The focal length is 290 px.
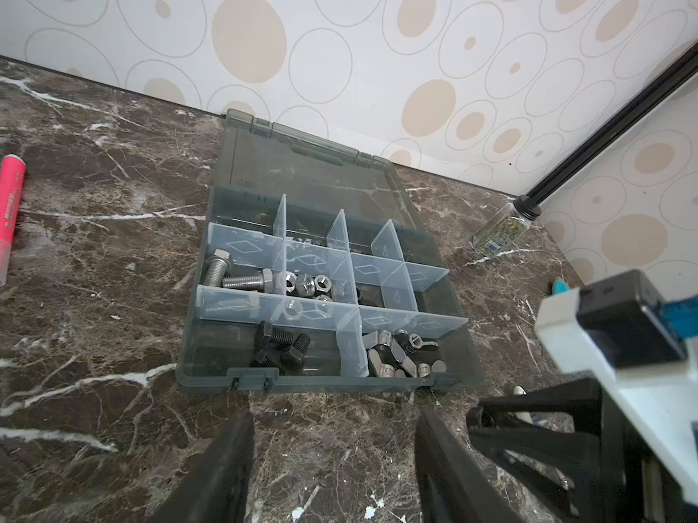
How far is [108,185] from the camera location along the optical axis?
30.6cm

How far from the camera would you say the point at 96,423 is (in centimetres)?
20.3

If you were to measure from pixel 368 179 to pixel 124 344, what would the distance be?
1.370ft

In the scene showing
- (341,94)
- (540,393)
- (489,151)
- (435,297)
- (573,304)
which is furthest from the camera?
(489,151)

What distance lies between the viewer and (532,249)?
644 mm

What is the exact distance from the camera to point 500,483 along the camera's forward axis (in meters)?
0.32

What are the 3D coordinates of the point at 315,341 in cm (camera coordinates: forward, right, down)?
(30.9, -3.6, 7.9)

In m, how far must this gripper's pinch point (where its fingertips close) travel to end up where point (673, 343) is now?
0.14

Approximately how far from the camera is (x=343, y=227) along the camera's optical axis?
1.134 feet

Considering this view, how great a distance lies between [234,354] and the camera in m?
0.27

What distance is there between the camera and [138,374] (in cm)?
22.9

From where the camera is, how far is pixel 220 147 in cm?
40.6

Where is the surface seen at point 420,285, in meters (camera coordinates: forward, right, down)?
(0.407, 0.097, 0.031)

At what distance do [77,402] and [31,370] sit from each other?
40mm

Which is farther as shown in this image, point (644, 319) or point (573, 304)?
point (573, 304)

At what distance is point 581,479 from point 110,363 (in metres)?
0.32

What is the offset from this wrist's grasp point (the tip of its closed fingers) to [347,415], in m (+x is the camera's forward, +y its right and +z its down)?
(0.192, 0.003, 0.089)

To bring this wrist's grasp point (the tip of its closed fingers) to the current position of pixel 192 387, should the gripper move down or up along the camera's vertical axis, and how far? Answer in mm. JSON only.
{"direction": "down", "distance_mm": 33}

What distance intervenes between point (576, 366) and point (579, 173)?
2.595 feet

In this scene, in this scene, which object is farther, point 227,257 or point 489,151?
point 489,151

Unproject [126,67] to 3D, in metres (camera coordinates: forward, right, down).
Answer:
(0.405, -0.323, -0.262)

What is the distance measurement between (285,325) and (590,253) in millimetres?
758

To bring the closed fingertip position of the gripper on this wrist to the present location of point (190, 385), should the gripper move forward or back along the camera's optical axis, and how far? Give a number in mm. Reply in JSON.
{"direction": "forward", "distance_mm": 108}

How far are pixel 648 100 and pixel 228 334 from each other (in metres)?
0.88

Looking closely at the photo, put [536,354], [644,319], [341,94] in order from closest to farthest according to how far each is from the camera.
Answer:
1. [644,319]
2. [536,354]
3. [341,94]

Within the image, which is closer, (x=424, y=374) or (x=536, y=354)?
(x=424, y=374)

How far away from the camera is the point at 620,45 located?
55.6 centimetres
